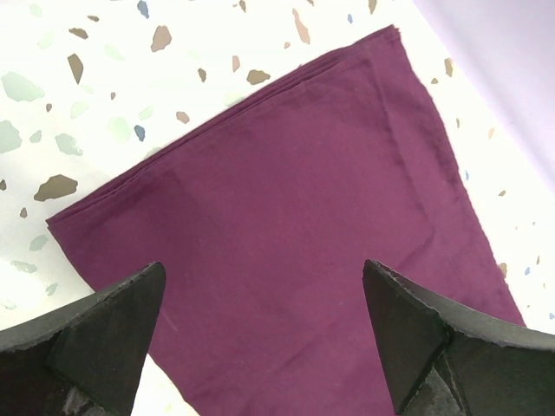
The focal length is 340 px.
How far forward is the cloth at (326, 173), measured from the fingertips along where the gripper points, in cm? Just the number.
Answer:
13.9
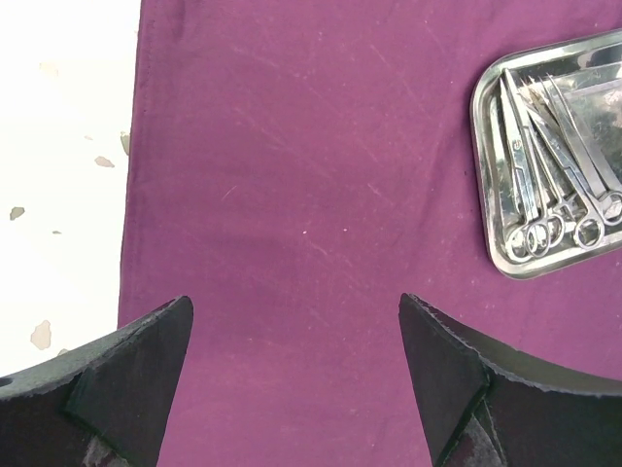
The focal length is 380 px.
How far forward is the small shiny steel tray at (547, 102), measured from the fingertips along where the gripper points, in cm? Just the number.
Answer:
17.4
